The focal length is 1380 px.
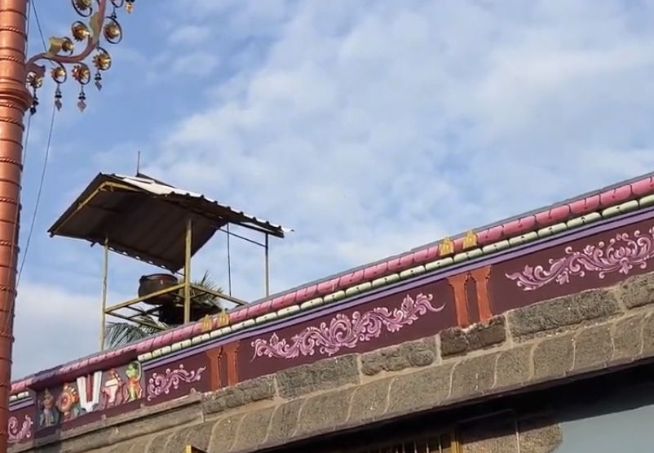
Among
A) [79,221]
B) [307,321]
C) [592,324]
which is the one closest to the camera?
[592,324]

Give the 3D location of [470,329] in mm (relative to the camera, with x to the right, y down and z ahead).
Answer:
(1072, 770, 10500)

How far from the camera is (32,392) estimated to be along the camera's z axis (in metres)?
13.5

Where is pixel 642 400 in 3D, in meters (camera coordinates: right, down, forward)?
(2.12, 1.17, 9.52)

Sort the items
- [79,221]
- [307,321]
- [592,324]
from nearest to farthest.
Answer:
[592,324] < [307,321] < [79,221]

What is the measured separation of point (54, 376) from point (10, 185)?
7.44ft

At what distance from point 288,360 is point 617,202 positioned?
3.17m

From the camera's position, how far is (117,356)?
12.9 metres

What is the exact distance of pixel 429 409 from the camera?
33.4 ft

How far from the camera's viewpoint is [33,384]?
13.5m

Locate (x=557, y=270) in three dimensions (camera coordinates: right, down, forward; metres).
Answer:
(1.68, 0.32, 10.20)

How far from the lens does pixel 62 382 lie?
43.7ft

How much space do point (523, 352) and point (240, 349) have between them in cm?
290

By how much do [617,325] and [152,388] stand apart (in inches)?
184

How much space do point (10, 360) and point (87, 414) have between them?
154 centimetres

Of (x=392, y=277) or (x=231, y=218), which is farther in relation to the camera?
(x=231, y=218)

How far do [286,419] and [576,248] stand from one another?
8.89 feet

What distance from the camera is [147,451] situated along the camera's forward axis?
12032 millimetres

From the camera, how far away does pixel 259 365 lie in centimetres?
1179

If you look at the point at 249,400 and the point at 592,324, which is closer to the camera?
the point at 592,324

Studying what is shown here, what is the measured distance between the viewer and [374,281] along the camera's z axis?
11142 millimetres

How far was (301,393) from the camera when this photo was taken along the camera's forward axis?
37.1 ft
